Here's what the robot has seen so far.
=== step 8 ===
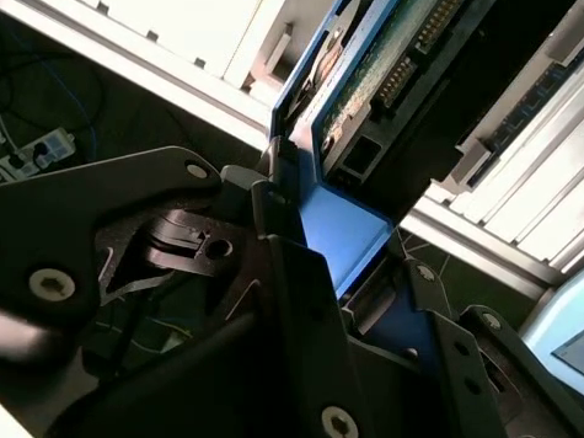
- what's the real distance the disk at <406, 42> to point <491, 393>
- My estimate is 3in.
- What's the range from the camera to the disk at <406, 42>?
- Depth: 5in.
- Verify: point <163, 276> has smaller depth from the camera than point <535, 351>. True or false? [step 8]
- true
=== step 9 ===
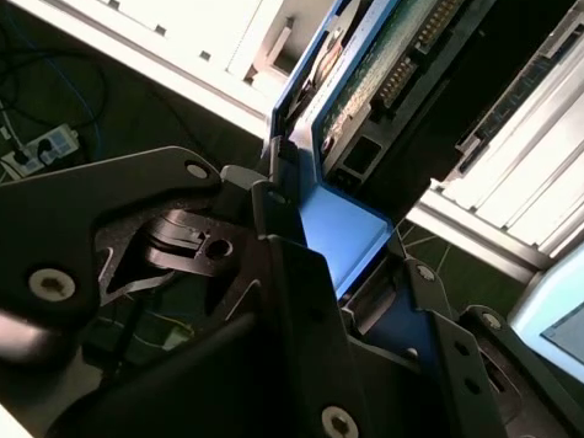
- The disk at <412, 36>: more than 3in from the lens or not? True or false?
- true
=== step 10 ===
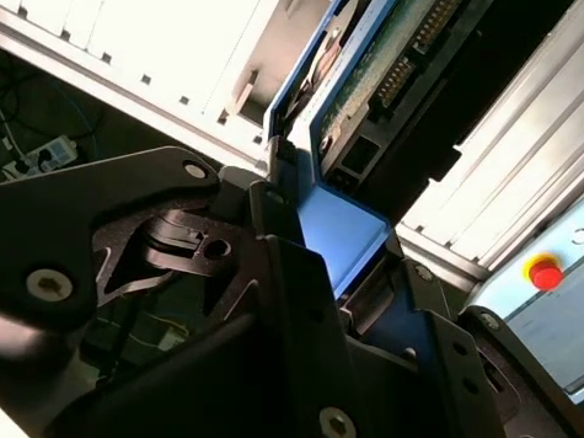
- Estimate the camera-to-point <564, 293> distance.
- It's 21in away.
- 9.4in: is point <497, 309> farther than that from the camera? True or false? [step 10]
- true
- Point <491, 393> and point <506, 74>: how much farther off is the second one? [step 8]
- 1in.
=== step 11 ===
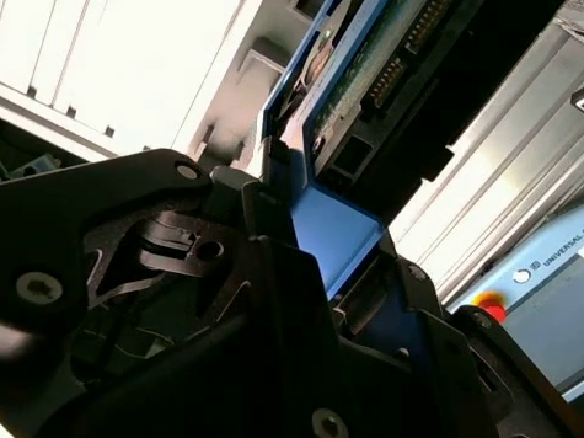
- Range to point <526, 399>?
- The depth is 4in.
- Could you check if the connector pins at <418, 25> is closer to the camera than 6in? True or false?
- true
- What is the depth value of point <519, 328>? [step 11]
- It's 22in away.
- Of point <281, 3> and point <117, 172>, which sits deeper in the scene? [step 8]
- Point <281, 3> is further away.
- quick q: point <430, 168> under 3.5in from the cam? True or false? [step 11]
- false
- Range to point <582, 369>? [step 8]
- The camera is 19in from point <582, 369>.
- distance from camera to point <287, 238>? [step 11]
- Its depth is about 4in.
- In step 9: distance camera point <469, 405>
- Depth: 3in.
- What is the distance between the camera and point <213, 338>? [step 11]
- About 3in from the camera.
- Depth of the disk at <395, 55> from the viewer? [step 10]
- 5in from the camera.
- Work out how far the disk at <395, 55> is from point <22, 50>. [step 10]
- I get 17in.
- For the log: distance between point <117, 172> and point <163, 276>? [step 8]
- About 1in, straight-line.
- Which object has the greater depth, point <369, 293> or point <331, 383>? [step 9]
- Point <369, 293> is deeper.
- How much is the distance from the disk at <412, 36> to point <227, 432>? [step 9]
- Roughly 4in.
